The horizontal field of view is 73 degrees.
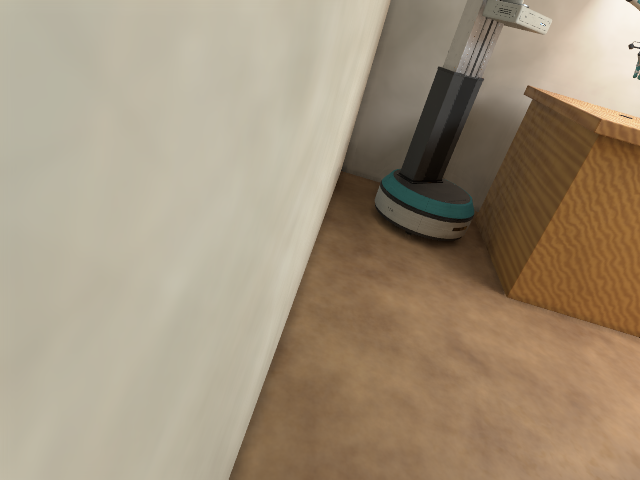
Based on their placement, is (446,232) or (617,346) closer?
(617,346)

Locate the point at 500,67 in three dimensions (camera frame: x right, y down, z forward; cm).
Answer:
(118.6, -113.3, 284.4)

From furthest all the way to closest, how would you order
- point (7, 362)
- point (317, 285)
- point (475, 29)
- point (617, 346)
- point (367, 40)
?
1. point (475, 29)
2. point (617, 346)
3. point (317, 285)
4. point (367, 40)
5. point (7, 362)

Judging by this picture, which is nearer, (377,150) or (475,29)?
(475,29)

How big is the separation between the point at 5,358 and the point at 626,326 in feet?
8.85

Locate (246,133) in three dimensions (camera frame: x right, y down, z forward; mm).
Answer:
(-44, -64, 259)

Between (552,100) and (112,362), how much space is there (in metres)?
2.61

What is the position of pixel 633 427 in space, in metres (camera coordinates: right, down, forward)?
(1.169, 0.699, 1.615)

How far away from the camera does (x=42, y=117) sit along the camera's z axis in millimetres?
92

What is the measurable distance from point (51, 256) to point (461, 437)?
149.4cm

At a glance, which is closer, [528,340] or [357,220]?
[528,340]

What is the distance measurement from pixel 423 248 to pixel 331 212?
1.903 ft

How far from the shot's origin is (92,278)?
5.21 inches

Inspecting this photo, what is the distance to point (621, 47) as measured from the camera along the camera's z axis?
2694 millimetres

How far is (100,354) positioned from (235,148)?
0.13 metres

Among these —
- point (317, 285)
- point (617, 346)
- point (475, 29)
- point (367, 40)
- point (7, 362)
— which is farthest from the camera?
point (475, 29)

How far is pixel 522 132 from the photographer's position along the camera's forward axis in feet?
8.89

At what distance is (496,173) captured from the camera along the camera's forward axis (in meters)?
3.15

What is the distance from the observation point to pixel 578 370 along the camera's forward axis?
72.47 inches

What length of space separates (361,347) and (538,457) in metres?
0.66

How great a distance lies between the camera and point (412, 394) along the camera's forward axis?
58.08 inches

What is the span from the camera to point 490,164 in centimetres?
312.9

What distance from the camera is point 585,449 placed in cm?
145.7
